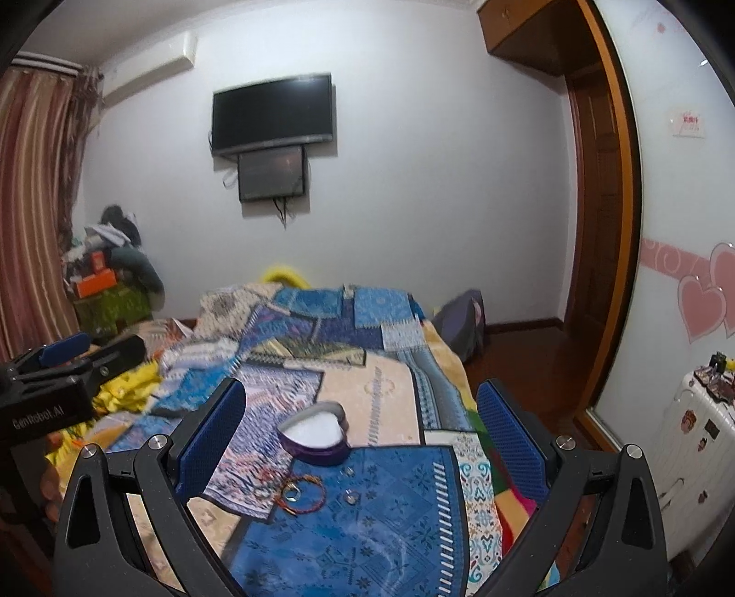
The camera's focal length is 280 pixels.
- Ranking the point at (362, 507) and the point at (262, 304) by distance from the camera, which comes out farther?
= point at (262, 304)
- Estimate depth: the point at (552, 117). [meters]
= 1.36
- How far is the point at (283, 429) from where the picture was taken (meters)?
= 0.36
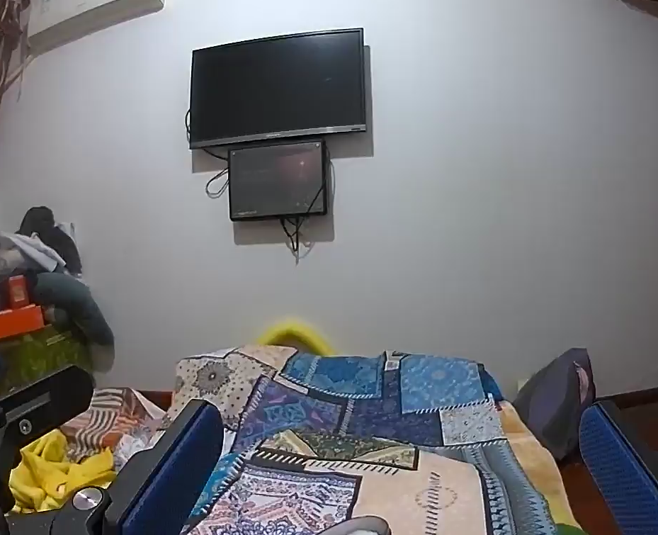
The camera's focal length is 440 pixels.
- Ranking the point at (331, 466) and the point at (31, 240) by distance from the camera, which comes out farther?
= point at (31, 240)
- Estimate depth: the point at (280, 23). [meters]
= 1.67
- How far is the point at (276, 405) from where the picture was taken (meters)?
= 0.88
